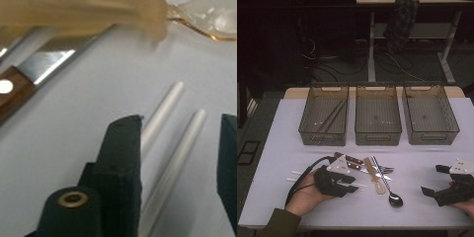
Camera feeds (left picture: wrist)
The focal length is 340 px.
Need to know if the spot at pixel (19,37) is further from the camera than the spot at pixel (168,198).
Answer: Yes
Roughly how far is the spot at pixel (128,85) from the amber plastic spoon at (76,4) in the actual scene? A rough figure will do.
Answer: 39 millimetres
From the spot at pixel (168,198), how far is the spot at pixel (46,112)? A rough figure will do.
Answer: 59 millimetres
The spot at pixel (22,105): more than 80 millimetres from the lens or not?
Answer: Yes
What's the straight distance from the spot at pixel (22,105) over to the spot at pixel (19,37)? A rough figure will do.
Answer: 31 millimetres
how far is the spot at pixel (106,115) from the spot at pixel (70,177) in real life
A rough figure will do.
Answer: 28 millimetres
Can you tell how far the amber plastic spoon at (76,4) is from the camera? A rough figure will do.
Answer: 142 millimetres
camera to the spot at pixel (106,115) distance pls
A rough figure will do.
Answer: 140 millimetres
